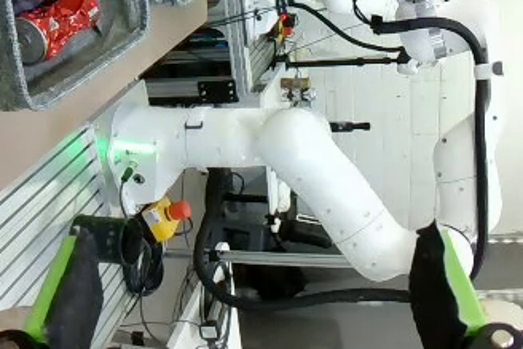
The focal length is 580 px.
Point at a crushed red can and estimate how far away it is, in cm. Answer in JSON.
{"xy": [45, 29], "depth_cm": 53.5}
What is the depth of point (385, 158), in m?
4.099
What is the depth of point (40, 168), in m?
0.854
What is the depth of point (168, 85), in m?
2.275
